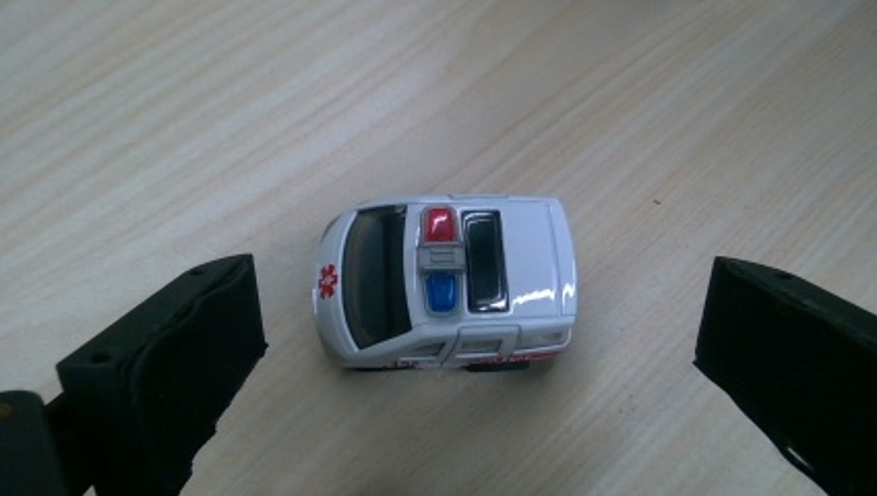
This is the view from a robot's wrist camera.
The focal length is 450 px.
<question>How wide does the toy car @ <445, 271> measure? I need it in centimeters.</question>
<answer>4.0 cm</answer>
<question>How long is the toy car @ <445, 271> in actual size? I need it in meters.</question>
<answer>0.062 m</answer>
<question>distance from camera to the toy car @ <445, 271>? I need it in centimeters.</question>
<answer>10.3 cm</answer>
